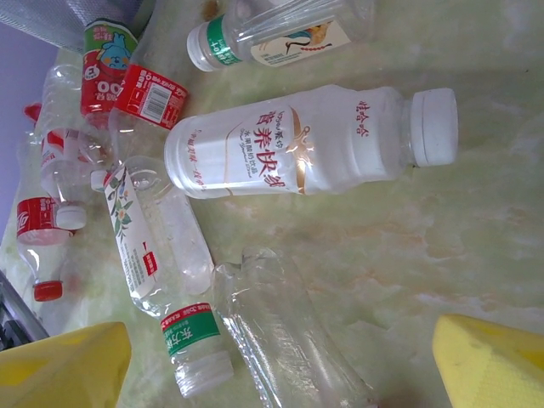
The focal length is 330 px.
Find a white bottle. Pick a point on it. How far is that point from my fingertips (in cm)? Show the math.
Where the fingertips would meet: pixel (280, 334), depth ≈ 9.3 cm
White bottle: pixel (331, 138), depth ≈ 18.0 cm
Ahead = object depth − fingertip depth = 18.0 − 9.3 = 8.7 cm
Right of the fingertips ≈ 3.0 cm
Down from the fingertips ≈ -7.3 cm
Distance = √(ahead² + right² + down²) = √(8.7² + 3.0² + (-7.3)²) = 11.7 cm
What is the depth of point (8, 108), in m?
0.629
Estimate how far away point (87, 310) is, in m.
0.406
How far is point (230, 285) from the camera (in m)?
0.223
